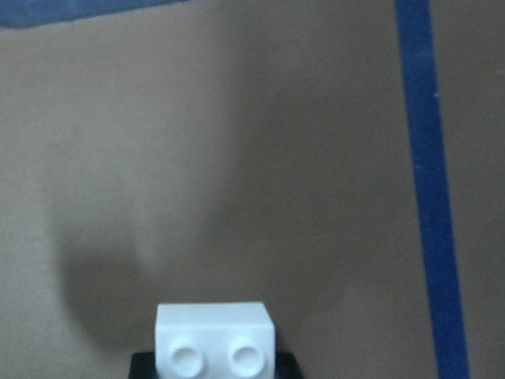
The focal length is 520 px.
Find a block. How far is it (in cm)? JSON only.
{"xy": [213, 347], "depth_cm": 14.9}
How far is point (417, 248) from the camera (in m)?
0.17
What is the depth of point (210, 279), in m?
0.18
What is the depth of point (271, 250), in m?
0.17
